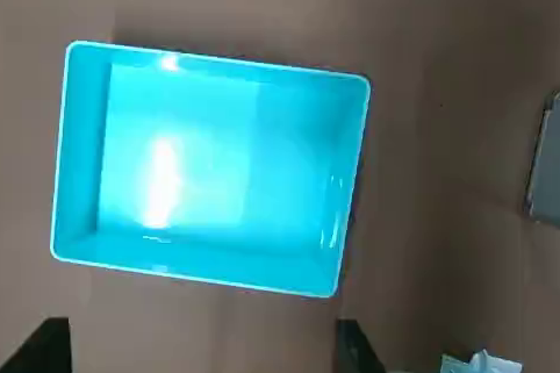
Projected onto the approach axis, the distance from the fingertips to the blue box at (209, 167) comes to 43 centimetres.
